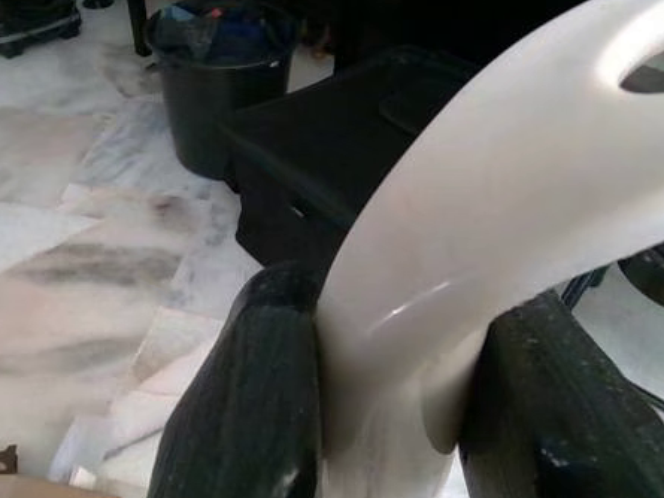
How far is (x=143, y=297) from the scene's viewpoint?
100.5 cm

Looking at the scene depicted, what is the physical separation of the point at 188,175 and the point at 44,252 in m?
0.34

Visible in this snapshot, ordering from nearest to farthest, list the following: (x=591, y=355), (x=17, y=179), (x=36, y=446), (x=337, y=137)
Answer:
1. (x=591, y=355)
2. (x=36, y=446)
3. (x=337, y=137)
4. (x=17, y=179)

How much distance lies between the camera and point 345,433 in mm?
76

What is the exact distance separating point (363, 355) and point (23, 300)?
1053 mm

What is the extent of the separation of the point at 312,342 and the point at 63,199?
122.1cm

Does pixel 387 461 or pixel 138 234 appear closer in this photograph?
pixel 387 461

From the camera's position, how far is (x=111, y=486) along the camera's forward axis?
2.535 ft

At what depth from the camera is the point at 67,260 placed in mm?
1049

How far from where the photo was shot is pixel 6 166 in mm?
1221

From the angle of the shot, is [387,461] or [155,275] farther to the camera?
[155,275]

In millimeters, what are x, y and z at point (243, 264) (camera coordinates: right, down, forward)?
(-160, 29, 1080)

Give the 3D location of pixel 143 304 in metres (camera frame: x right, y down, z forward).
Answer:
(-0.319, 0.095, 0.995)

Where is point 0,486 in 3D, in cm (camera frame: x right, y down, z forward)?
(-41.1, 29.5, 70.2)

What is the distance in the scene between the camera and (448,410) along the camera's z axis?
0.07m

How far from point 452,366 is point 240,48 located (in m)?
1.10

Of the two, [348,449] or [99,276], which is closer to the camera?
[348,449]

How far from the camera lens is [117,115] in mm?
1376

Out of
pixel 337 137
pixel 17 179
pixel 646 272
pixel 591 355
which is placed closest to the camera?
pixel 591 355

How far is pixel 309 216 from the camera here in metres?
0.88

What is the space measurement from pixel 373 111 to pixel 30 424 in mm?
725

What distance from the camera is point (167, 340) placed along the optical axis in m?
0.95

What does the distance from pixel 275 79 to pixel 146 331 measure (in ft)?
1.68
